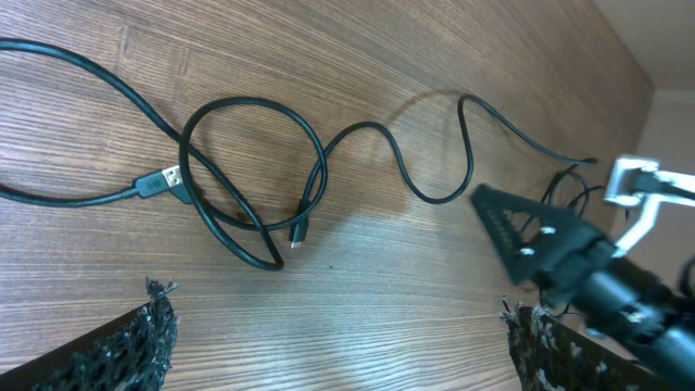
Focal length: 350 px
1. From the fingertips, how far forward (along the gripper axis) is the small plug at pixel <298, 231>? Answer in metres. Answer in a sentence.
The forward distance from the fingertips along the gripper's axis to the small plug at pixel <298, 231> is 0.198 m.
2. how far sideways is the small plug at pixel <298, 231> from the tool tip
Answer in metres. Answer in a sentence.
Lining my fingers up with the small plug at pixel <298, 231> takes a sideways move of 0.044 m to the left.
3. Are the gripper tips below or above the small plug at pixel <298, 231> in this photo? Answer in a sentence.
In the photo, the gripper tips are below the small plug at pixel <298, 231>.
